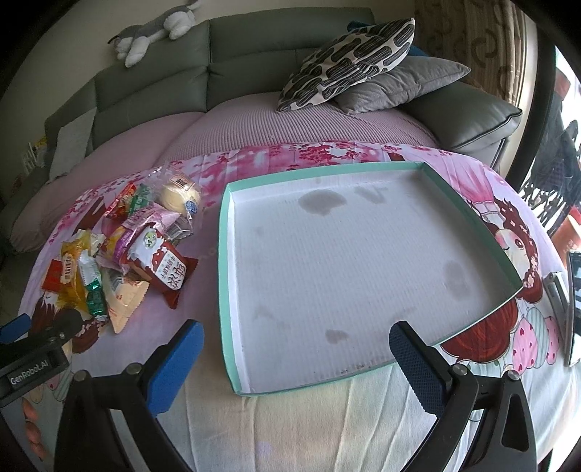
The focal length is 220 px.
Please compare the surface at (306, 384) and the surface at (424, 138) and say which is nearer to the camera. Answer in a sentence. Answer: Looking at the surface at (306, 384) and the surface at (424, 138), what sits nearer the lens is the surface at (306, 384).
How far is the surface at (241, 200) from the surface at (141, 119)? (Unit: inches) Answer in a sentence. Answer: The vector from the surface at (241, 200) to the surface at (141, 119) has a length of 39.3 inches.
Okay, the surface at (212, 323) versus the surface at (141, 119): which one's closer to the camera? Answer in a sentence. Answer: Between the surface at (212, 323) and the surface at (141, 119), the one more in the foreground is the surface at (212, 323).
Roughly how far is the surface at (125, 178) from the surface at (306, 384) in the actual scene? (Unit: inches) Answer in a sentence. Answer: The surface at (125, 178) and the surface at (306, 384) are 21.5 inches apart.
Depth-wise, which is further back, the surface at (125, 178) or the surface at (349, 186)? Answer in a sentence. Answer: Ranking the surface at (125, 178) and the surface at (349, 186) by depth, the farther comes out as the surface at (125, 178).
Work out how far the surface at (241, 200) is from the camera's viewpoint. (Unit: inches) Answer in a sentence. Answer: Seen from the camera, the surface at (241, 200) lies at a depth of 10.9 inches.
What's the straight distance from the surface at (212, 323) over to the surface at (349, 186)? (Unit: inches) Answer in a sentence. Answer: The surface at (212, 323) and the surface at (349, 186) are 9.4 inches apart.
